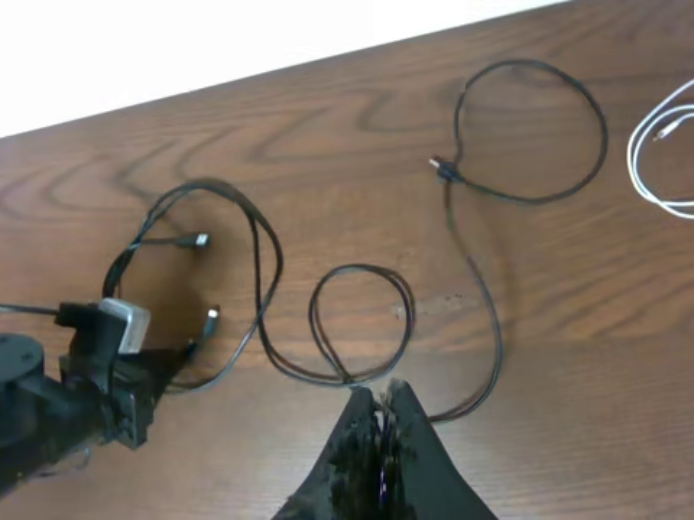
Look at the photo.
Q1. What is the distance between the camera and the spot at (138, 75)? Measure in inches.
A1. about 22.3in

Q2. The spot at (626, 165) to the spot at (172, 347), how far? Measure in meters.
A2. about 0.517m

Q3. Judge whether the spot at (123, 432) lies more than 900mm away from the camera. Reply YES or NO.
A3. NO

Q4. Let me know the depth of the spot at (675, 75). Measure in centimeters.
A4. about 43.5cm

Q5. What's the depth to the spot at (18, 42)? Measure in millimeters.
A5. about 501mm

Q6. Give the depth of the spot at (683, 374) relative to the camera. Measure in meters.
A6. about 0.392m

